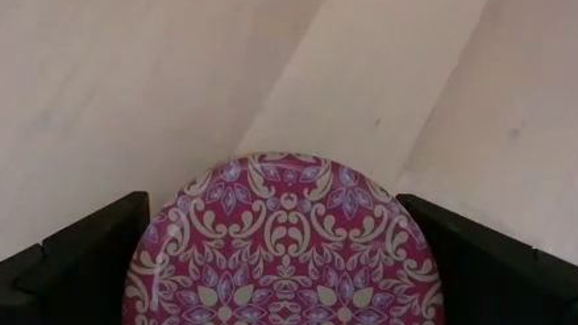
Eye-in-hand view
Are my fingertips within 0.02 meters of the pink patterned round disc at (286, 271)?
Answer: No.
